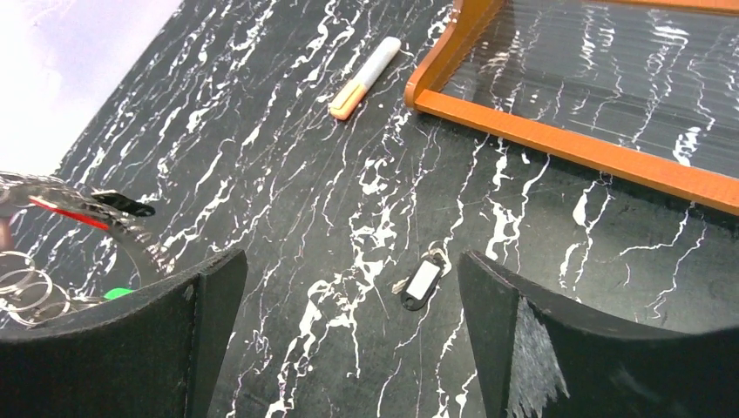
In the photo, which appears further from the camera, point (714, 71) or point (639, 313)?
point (714, 71)

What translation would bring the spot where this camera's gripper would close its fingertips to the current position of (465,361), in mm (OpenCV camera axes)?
(77, 90, 122)

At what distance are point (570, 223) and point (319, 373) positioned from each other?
231mm

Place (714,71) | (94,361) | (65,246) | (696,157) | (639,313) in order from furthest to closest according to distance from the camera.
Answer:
(65,246) > (714,71) > (696,157) > (639,313) > (94,361)

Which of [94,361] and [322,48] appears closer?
[94,361]

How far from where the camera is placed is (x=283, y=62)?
517mm

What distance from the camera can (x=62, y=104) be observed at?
0.622 meters

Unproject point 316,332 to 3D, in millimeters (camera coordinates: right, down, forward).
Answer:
(-46, 102, 323)

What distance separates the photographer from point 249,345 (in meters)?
0.341

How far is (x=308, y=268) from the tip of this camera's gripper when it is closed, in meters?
0.214

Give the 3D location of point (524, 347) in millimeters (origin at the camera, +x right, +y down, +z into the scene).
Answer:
(36, 31, 87)

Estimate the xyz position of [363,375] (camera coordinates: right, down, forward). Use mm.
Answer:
(-5, 127, 293)

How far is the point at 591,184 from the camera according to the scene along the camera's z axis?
29.5 cm

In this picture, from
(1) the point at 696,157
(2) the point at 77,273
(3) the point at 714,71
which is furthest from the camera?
(2) the point at 77,273

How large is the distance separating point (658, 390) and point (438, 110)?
12.71 inches

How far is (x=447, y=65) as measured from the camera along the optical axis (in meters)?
0.381

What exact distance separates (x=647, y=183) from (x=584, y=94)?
107 millimetres

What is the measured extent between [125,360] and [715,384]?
93 mm

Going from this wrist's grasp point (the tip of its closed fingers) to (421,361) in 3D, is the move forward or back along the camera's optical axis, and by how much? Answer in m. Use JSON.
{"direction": "forward", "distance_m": 0.133}

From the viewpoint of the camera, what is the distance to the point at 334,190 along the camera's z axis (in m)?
0.384

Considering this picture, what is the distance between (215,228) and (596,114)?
393 mm

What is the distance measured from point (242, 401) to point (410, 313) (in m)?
0.163

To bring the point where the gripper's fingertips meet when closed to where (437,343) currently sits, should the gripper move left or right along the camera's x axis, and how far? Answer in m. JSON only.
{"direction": "right", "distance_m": 0.059}

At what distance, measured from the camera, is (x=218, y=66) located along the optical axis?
0.573 meters

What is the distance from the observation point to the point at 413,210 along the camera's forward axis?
1.119 ft

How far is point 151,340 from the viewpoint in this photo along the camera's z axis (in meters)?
0.082

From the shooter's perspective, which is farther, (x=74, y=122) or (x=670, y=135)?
(x=74, y=122)
